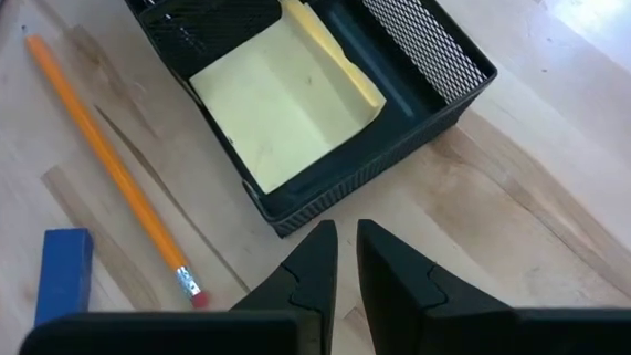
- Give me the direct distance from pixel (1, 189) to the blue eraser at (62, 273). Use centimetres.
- Roughly 6.2 centimetres.
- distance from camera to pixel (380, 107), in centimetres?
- Roughly 17.3 centimetres from the viewpoint.
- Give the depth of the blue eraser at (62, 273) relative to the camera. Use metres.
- Looks like 0.165 metres.
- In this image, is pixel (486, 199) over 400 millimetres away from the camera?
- No.
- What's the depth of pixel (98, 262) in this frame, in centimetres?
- It's roughly 17.3 centimetres from the lens.
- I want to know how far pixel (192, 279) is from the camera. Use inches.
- Looks like 6.6 inches.
